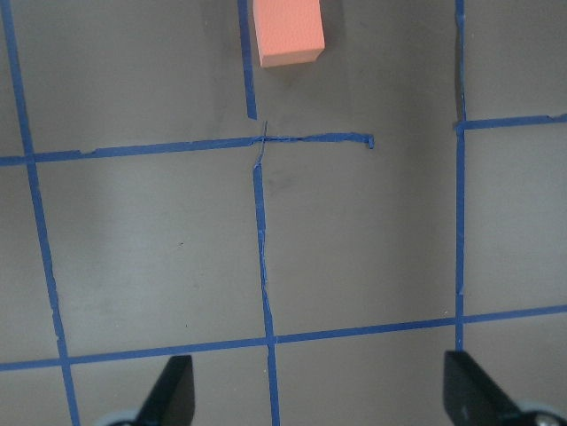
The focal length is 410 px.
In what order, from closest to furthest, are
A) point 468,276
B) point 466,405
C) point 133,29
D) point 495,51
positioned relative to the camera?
point 466,405, point 133,29, point 495,51, point 468,276

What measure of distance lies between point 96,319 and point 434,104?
1.522 feet

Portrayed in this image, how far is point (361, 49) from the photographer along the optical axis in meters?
0.452

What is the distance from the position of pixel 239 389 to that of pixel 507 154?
430 millimetres

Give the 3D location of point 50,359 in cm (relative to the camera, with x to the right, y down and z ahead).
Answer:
(-27.7, 17.2, 48.7)

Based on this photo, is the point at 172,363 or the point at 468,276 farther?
the point at 468,276

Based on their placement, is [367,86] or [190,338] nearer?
[367,86]

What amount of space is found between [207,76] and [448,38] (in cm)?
27.0

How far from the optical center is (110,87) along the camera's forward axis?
1.442ft

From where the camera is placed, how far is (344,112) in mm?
462

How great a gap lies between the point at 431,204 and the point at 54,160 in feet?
1.413

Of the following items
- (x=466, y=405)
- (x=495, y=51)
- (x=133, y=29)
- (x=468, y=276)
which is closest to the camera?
(x=466, y=405)

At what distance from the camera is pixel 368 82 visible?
1.505ft

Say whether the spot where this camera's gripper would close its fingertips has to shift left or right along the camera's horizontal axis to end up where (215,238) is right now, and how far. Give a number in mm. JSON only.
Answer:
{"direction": "left", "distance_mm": 92}

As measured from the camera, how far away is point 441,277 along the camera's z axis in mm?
505

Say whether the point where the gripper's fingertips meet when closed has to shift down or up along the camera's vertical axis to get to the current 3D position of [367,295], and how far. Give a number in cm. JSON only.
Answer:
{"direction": "down", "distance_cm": 4.0}

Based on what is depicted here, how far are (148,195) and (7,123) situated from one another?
0.539 ft

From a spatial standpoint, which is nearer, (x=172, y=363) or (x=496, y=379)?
(x=172, y=363)

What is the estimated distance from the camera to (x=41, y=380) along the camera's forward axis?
0.490 m

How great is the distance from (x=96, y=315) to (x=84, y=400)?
11.2 centimetres

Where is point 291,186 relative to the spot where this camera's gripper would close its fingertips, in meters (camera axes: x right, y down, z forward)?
(-0.004, -0.090, 0.312)

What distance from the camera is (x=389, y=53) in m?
0.455

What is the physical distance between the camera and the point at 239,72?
17.61 inches

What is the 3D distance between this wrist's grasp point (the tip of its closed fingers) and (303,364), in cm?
37.4

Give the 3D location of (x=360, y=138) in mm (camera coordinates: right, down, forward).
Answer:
(86, -86, 469)

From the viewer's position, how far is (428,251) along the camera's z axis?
1.635 ft

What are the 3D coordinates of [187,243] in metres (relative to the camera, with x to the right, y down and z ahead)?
(-0.112, 0.033, 0.475)
